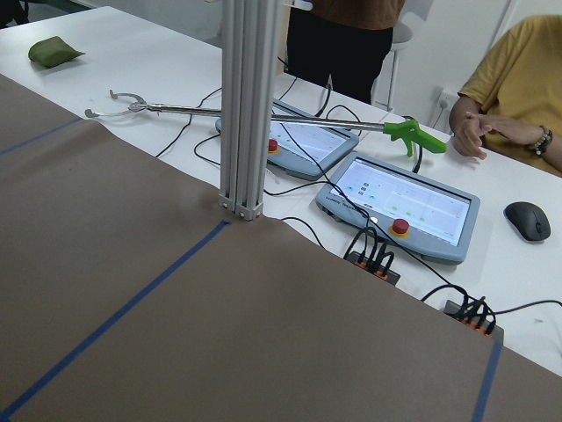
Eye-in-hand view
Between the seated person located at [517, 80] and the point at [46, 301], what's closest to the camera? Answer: the point at [46, 301]
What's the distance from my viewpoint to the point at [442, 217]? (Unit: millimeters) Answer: 805 millimeters
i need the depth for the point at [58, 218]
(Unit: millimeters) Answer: 591 millimeters
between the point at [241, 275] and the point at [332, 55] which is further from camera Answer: the point at [332, 55]
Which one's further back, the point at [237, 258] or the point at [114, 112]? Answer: the point at [114, 112]
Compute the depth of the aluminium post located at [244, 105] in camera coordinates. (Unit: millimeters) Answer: 513 millimeters
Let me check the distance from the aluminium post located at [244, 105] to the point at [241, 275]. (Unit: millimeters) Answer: 224 millimeters
